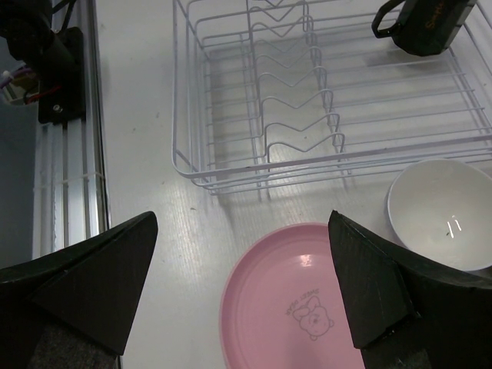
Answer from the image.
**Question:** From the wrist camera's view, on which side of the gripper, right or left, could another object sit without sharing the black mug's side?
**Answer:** Left

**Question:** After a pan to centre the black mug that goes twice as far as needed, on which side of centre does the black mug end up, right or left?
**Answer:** Left

